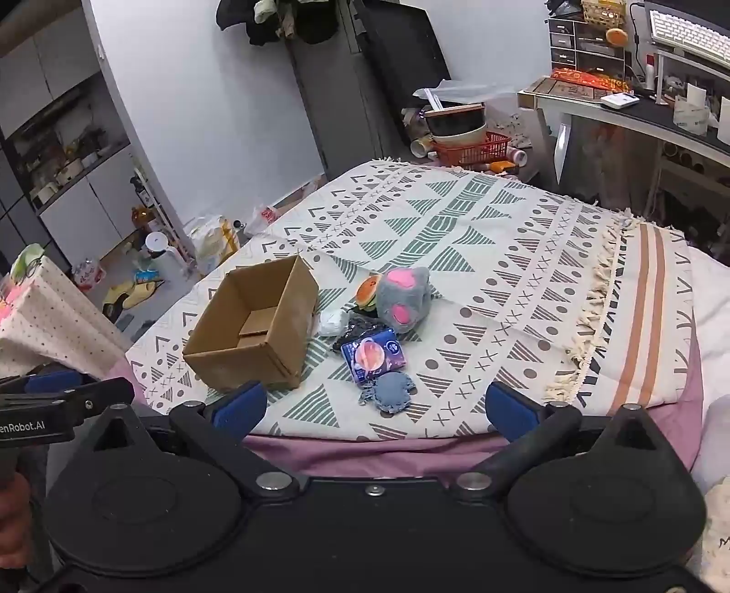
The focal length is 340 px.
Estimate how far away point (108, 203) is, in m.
1.899
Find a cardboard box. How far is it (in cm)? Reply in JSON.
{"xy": [252, 332], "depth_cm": 56.4}
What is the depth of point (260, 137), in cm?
154.8
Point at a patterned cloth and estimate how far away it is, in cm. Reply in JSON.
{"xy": [513, 256], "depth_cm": 53.7}
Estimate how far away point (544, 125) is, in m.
0.632
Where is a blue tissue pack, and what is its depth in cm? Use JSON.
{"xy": [376, 355], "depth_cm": 42.4}
